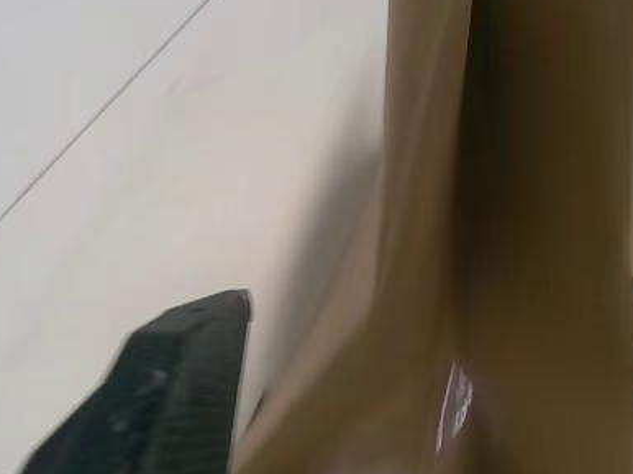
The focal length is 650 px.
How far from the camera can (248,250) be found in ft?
0.807

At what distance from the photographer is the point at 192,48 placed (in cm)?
37.7

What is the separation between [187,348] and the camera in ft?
0.254

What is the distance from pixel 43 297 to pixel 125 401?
6.85 inches

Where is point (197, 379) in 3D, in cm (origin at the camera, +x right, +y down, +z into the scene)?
(-1.4, 1.7, 7.7)

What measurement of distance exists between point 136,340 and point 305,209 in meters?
0.187

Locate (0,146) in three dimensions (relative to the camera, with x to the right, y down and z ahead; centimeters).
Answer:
(-13.5, -3.9, 29.8)

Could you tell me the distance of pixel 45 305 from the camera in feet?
0.739

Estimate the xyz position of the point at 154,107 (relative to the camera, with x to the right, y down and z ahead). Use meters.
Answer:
(-0.077, -0.063, 0.326)

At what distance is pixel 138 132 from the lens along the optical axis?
30.8 centimetres

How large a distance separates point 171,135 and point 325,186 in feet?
0.262

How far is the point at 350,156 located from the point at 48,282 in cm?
13.5

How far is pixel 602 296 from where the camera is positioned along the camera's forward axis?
0.089 metres

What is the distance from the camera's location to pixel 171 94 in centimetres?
33.7

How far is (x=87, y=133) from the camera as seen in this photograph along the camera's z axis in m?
0.305

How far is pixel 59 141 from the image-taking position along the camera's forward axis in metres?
0.301
